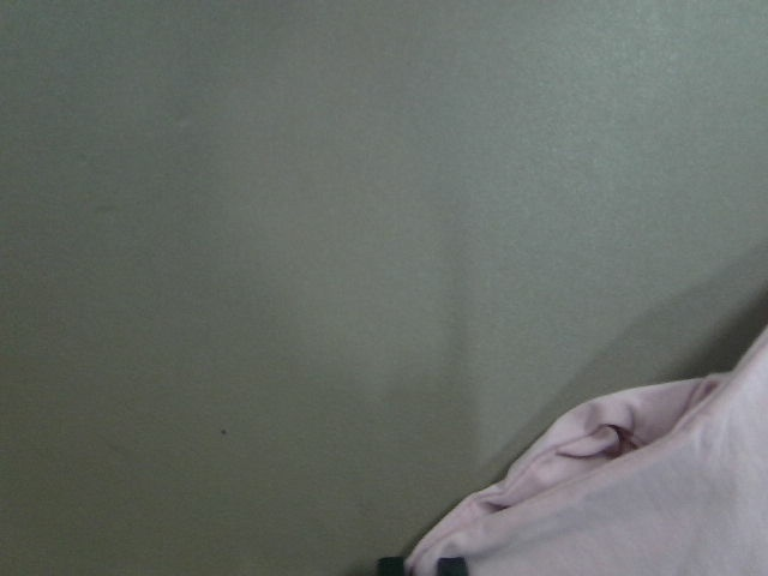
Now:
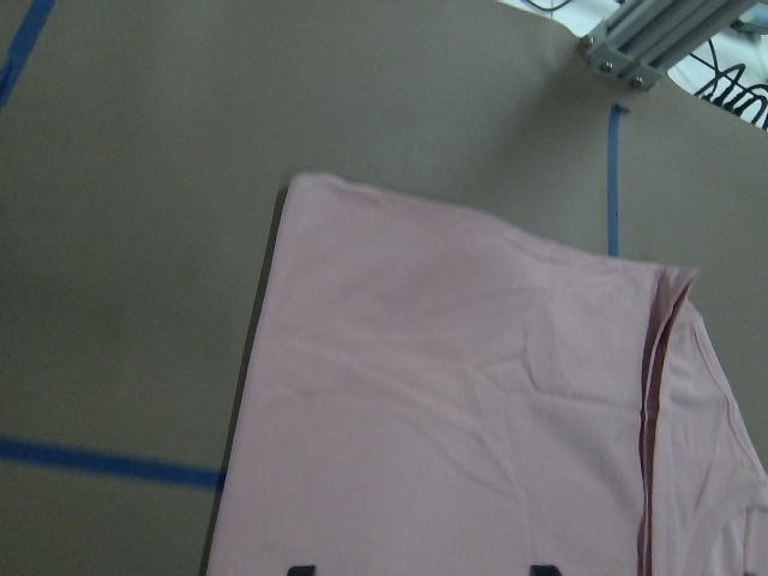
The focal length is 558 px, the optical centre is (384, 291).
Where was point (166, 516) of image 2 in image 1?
out of view
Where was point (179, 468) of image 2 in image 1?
out of view
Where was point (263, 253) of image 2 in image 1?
out of view
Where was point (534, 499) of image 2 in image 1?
out of view
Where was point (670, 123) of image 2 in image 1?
out of view
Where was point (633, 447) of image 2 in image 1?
out of view
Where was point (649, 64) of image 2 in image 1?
out of view
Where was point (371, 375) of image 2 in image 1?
out of view
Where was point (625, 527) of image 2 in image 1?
out of view
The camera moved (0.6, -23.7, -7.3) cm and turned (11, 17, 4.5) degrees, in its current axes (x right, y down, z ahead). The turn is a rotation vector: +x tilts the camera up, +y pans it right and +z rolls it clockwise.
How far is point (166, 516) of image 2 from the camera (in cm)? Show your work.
In image 1: out of view, so can't triangulate
Depth ≈ 26.0 cm
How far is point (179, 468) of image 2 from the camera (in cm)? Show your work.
In image 1: out of view, so can't triangulate
Depth ≈ 26.7 cm
